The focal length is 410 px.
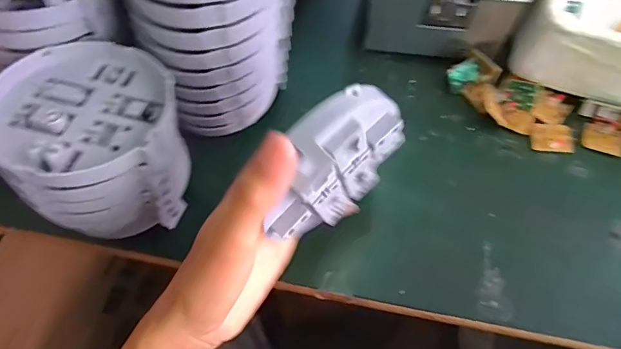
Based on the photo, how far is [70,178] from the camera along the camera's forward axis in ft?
0.727

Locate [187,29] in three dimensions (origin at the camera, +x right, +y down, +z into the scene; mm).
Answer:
(-75, -89, 251)

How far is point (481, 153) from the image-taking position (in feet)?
1.165

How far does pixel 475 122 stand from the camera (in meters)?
0.365

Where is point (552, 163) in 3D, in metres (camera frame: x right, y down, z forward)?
(0.204, -0.009, 0.345)

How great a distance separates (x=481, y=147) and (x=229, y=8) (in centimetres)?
23.8

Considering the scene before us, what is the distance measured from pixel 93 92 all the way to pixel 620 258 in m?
0.402

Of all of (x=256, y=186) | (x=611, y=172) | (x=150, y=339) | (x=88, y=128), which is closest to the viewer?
(x=256, y=186)

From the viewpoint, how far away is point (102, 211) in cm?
26.1

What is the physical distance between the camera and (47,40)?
26.7cm

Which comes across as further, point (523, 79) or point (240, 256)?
point (523, 79)

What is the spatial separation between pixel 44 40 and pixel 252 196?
0.191 m

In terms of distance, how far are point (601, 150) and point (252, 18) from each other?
0.305 meters

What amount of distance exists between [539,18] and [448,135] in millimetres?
112

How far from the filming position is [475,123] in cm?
36.3

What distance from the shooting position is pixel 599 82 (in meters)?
0.331

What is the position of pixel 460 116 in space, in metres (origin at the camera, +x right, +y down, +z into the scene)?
(0.134, -0.052, 0.367)

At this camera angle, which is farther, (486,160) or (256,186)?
(486,160)

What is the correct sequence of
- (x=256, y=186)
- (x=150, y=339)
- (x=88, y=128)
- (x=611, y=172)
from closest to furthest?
(x=256, y=186) → (x=150, y=339) → (x=88, y=128) → (x=611, y=172)

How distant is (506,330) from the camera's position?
0.294 m

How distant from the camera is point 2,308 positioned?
0.455 m

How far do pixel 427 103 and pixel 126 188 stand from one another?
26.1 cm

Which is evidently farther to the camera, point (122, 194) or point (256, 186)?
point (122, 194)
